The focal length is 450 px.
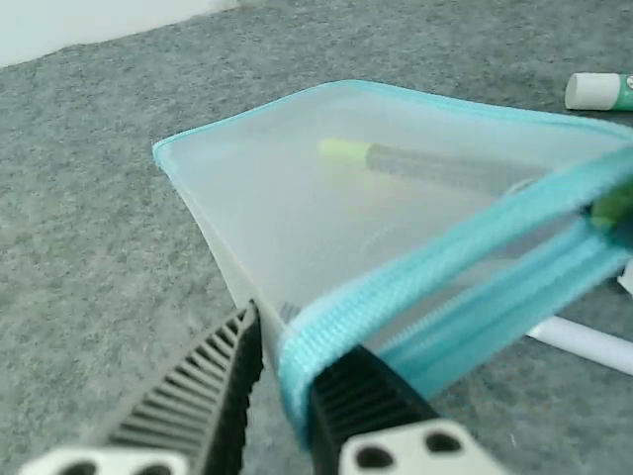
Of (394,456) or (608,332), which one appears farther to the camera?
(608,332)

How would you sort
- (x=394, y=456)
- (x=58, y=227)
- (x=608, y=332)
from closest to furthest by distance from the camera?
(x=394, y=456) < (x=608, y=332) < (x=58, y=227)

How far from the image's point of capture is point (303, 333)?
9.6 centimetres

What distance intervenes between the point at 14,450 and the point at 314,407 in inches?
6.41

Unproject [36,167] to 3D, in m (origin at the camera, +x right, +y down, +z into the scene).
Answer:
(-0.168, -0.043, 0.270)

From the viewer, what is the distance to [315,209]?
203 mm

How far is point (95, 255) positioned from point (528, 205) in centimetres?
20.5

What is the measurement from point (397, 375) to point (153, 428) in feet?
0.155

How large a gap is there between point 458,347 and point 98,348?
16.2cm

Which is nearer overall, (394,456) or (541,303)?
(394,456)

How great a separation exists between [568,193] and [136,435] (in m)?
0.102

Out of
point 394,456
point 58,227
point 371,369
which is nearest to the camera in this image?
point 394,456

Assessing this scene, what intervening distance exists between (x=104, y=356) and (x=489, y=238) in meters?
0.172

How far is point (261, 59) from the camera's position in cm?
31.5

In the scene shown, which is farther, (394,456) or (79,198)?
(79,198)

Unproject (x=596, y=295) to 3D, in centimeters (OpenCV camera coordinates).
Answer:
(11.3, 2.2, 17.9)

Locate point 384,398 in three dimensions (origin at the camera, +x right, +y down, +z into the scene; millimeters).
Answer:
(13, 30, 85)

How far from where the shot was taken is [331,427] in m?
0.080

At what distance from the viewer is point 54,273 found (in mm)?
226

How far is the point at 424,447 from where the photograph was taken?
2.88 inches

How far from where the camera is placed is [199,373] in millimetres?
93

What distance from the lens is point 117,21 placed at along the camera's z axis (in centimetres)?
35.8

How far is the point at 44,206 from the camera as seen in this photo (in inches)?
9.90
